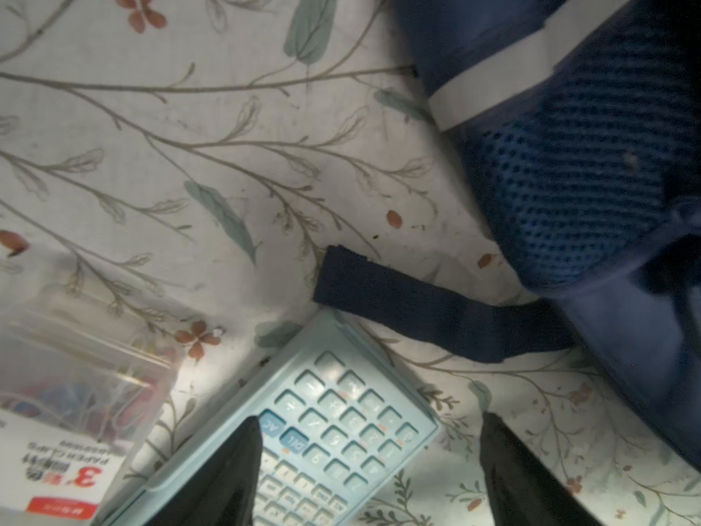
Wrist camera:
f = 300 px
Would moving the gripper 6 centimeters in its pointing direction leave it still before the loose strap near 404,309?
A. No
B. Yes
A.
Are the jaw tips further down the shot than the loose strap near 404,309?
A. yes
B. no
A.
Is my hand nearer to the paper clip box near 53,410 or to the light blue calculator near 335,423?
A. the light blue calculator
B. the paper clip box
A.
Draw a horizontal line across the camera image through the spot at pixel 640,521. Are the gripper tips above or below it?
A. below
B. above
B.
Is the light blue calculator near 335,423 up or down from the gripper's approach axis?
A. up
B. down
B.
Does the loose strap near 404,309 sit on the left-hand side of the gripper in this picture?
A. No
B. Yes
A.
